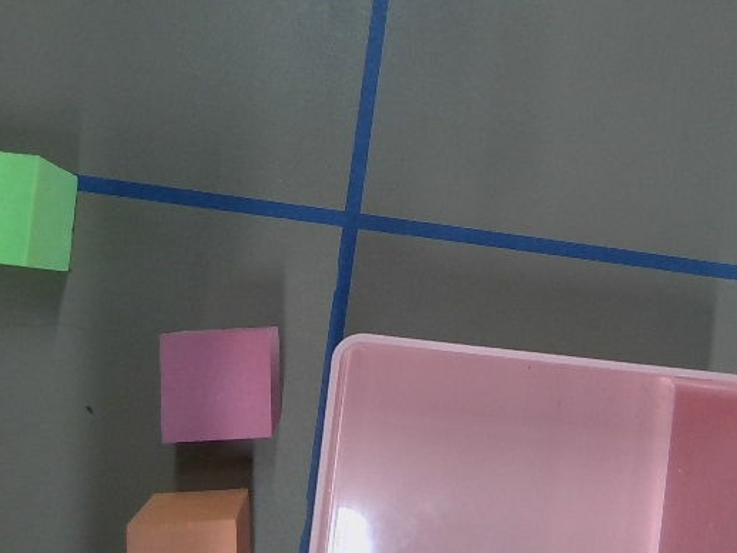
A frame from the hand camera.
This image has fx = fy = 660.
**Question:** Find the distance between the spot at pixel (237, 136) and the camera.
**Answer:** 42.8 cm.

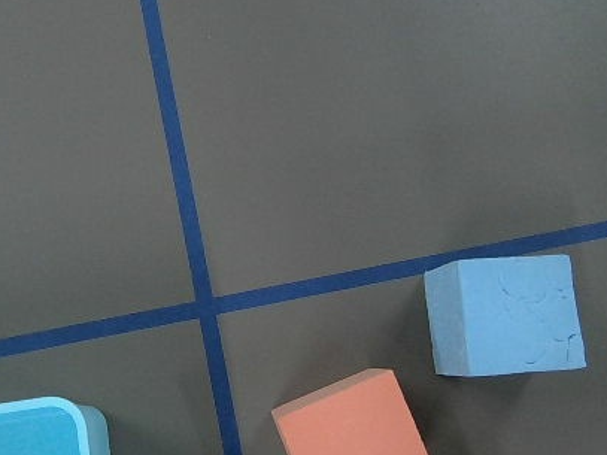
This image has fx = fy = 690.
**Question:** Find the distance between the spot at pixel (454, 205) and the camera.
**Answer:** 42.5 cm.

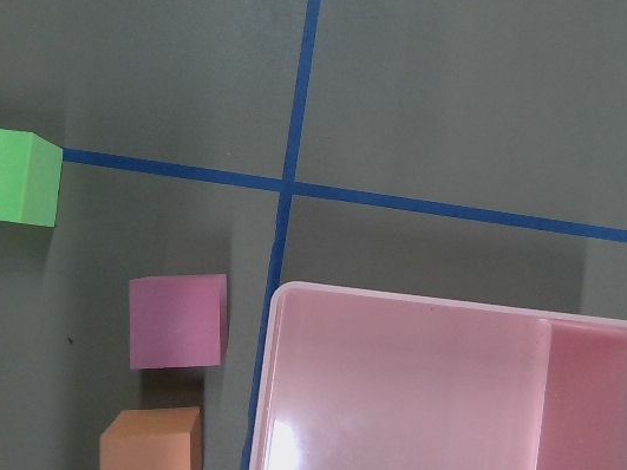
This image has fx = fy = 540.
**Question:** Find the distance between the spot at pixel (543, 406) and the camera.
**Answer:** 44.7 cm.

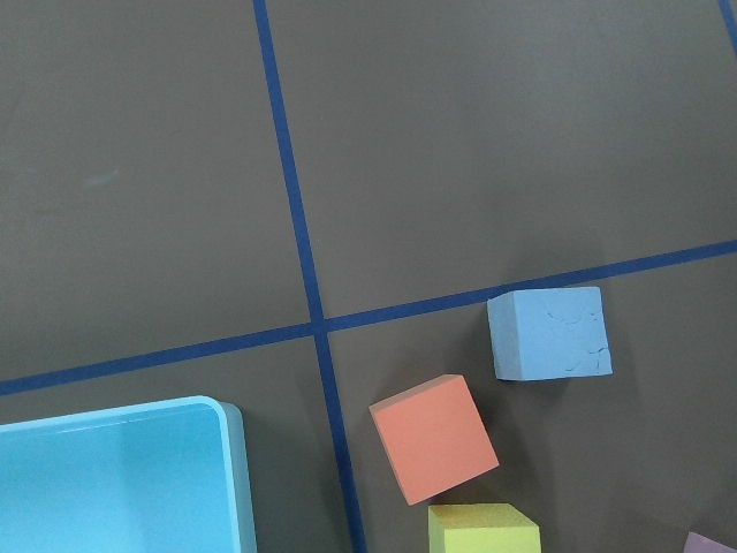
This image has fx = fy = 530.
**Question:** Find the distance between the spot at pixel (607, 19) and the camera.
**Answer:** 45.6 cm.

